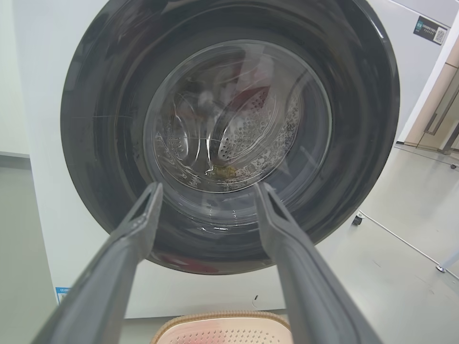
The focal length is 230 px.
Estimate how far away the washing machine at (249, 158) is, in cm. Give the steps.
Actual span ~ 53.9 cm
Opposite edges: (30, 158), (386, 158)
Apparent span = 386 - 30 = 356 px
Depth = focal length * actual span / apparent span = 230 * 53.9 / 356 = 34.8 cm
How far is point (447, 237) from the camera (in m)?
1.195
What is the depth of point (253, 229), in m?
0.424
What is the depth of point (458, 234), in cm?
124.8
